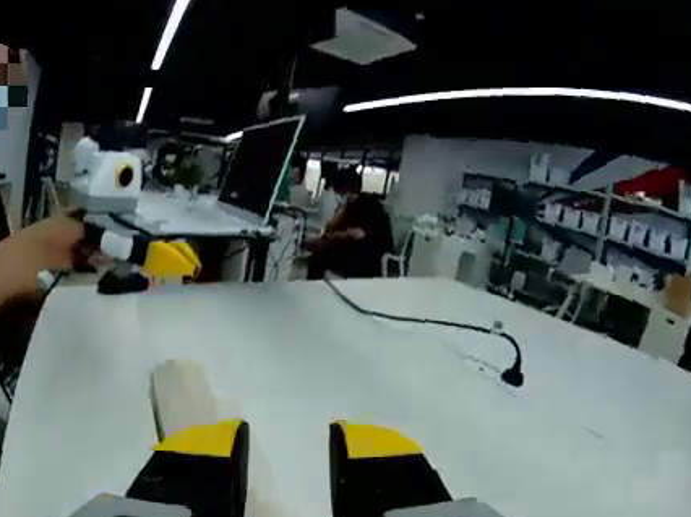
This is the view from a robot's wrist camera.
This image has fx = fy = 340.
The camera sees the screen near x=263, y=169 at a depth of 745 mm.
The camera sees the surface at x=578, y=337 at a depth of 715 mm.
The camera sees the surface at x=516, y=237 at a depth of 3546 mm.
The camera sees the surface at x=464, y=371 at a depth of 468 mm.
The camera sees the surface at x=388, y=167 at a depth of 5939 mm.
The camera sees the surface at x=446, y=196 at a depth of 5535 mm.
